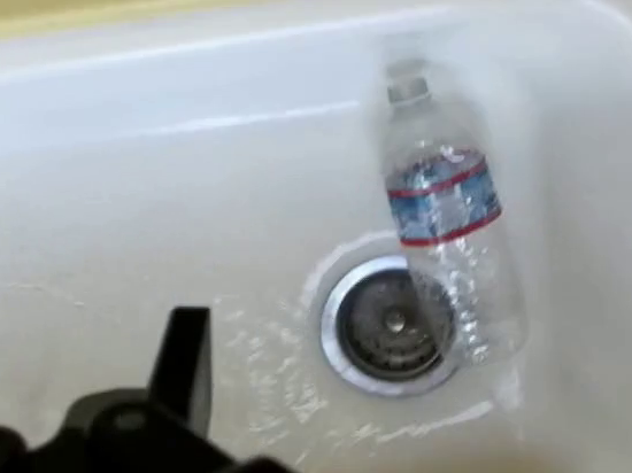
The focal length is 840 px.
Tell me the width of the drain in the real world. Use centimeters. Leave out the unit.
9.3
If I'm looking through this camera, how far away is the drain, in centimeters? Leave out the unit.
61.5
